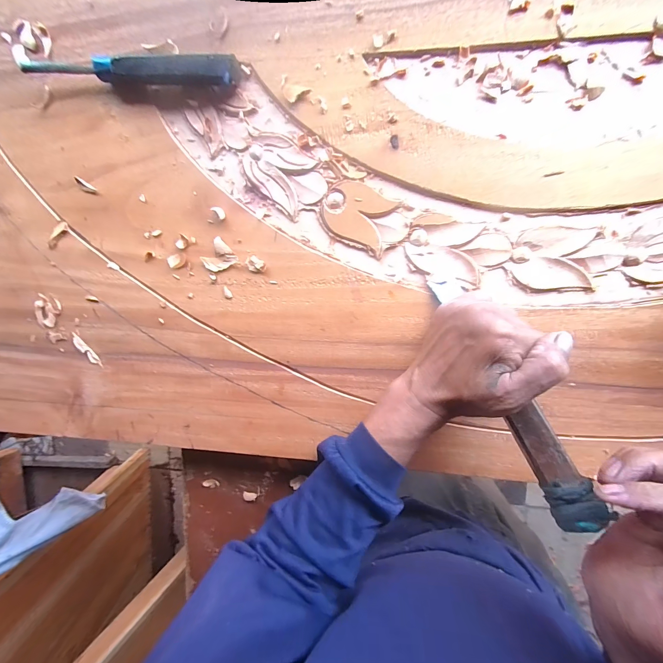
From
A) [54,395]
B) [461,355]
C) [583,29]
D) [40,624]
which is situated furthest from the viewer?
[40,624]

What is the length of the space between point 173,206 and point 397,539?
480mm

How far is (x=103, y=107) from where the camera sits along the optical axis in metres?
0.331

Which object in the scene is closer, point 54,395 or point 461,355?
point 461,355

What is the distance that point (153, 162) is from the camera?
33.0 cm

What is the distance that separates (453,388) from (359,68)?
1.011 feet

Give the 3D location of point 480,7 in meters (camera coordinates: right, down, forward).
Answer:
(0.133, -0.289, 0.275)

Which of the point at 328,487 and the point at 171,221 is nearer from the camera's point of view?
the point at 328,487

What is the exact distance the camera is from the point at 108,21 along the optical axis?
0.318 meters

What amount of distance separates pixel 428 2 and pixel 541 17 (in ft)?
0.325

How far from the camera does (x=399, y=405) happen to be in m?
0.277

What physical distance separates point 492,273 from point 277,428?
0.274 metres

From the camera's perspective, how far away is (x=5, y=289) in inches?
14.35

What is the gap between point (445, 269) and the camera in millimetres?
304

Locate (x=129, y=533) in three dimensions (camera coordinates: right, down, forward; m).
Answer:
(-0.834, 0.833, 1.276)

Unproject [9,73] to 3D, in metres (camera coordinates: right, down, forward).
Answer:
(-0.348, -0.279, 0.334)

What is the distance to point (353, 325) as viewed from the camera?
1.054 ft

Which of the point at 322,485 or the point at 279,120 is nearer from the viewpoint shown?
the point at 322,485

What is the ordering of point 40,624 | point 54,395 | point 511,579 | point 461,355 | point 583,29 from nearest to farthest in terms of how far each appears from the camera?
point 461,355, point 583,29, point 511,579, point 54,395, point 40,624

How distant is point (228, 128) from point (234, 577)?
413 mm

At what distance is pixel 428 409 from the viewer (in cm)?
26.2

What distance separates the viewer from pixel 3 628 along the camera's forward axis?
2.443ft

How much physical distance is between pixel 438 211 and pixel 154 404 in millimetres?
373
